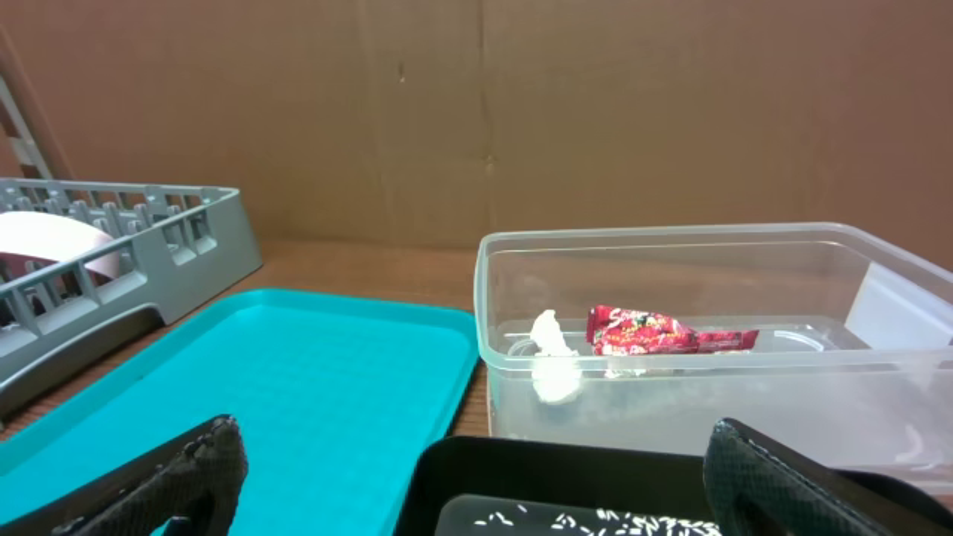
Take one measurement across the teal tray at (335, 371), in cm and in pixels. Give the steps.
Actual span ≈ 30.9 cm
Edges: (65, 403), (452, 421)
Apparent span = sqrt((452 - 65)^2 + (421 - 403)^2) = 387 px
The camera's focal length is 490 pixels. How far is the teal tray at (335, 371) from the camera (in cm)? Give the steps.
Depth = focal length * actual span / apparent span = 490 * 30.9 / 387 = 39.1 cm
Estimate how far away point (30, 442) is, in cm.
35.0
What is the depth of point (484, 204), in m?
0.627
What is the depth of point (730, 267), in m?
0.423
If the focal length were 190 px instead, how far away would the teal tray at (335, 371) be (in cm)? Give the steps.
Depth = focal length * actual span / apparent span = 190 * 30.9 / 387 = 15.2 cm
